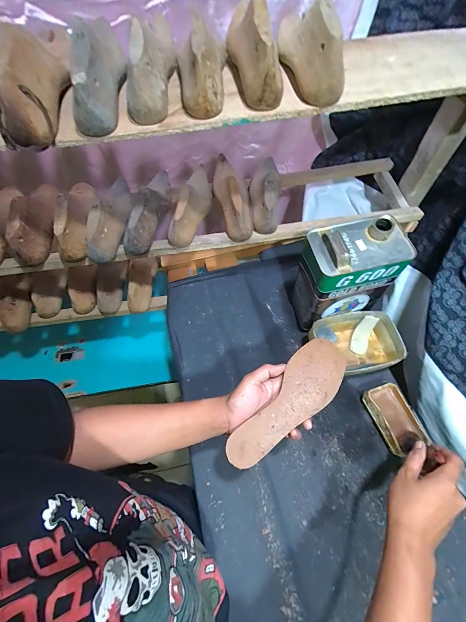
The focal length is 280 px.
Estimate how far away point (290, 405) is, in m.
0.416
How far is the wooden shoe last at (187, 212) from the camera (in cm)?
60.8
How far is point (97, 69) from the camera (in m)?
0.325
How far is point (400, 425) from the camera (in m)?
0.531
